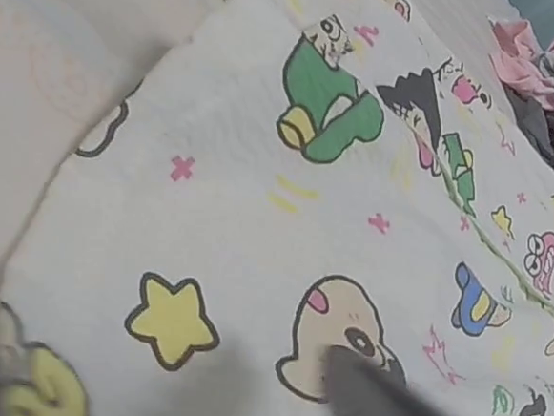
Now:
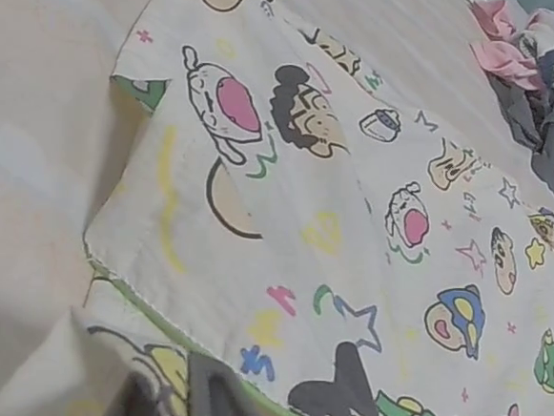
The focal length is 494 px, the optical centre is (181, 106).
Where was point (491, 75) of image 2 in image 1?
[508, 88]
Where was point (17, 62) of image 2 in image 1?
out of view
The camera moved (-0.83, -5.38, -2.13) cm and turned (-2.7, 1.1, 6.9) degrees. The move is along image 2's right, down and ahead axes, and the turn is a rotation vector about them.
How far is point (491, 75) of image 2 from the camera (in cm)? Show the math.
Match in image 1: (508, 88)
Lens distortion: too large to triangulate
Depth ≈ 53.8 cm
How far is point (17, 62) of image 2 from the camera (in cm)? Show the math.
Match in image 1: out of view, so can't triangulate
Depth ≈ 17.5 cm
